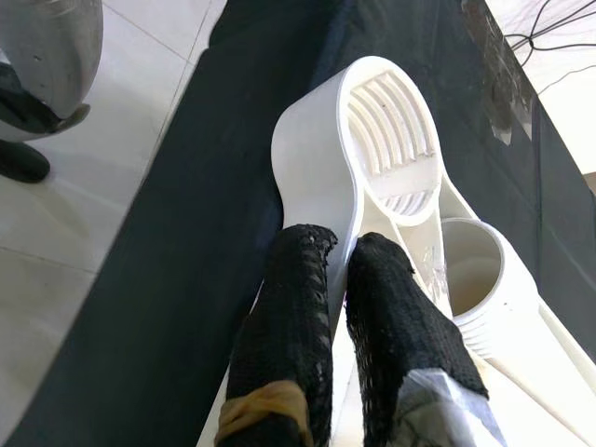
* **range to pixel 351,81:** 13.1 centimetres
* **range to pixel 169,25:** 93.3 centimetres
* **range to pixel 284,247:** 8.0 centimetres
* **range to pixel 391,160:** 15.0 centimetres
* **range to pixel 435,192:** 14.4 centimetres
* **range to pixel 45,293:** 66.7 centimetres
